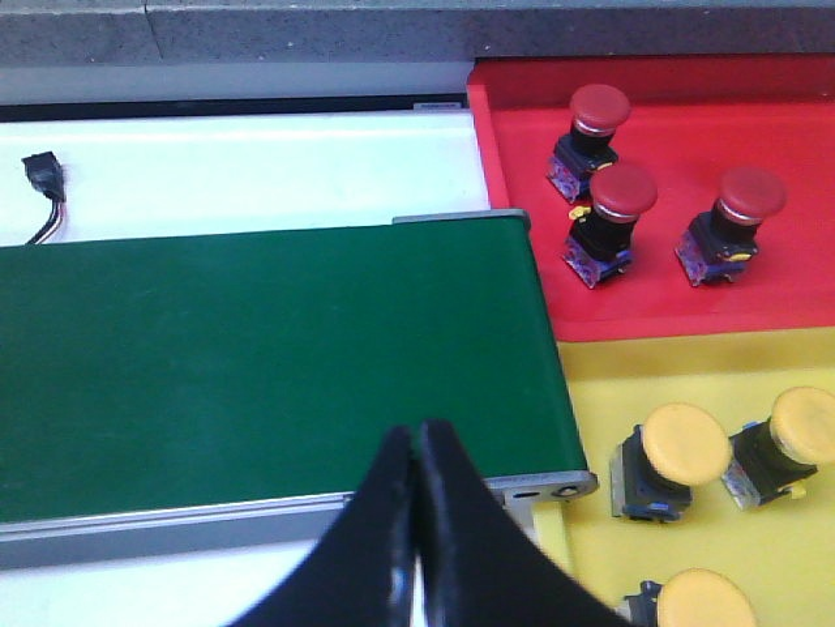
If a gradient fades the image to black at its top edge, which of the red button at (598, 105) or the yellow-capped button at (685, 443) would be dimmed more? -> the red button
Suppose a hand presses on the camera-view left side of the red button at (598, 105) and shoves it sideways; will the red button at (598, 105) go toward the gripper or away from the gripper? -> away from the gripper
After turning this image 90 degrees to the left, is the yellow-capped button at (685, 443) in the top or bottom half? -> top
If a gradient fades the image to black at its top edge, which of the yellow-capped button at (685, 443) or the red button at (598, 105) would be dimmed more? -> the red button
